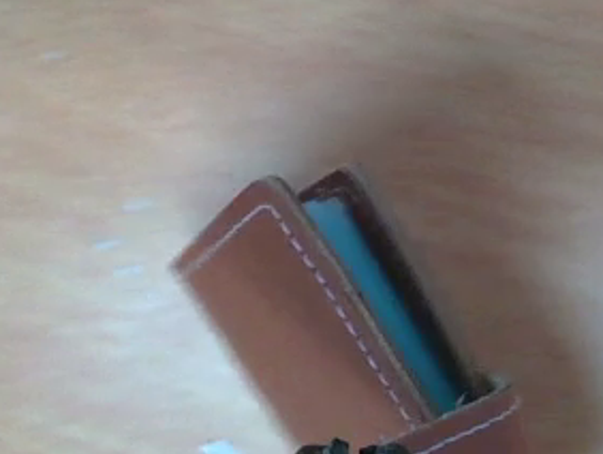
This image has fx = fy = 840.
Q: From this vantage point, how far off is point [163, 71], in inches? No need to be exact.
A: 8in from the camera.
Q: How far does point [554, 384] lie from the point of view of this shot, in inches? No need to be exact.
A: 7in.
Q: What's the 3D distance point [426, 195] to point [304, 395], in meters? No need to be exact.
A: Around 0.05m.
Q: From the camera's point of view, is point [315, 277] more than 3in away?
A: yep
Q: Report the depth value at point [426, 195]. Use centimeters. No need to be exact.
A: Its depth is about 18cm.
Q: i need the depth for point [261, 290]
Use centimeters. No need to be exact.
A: Approximately 16cm.
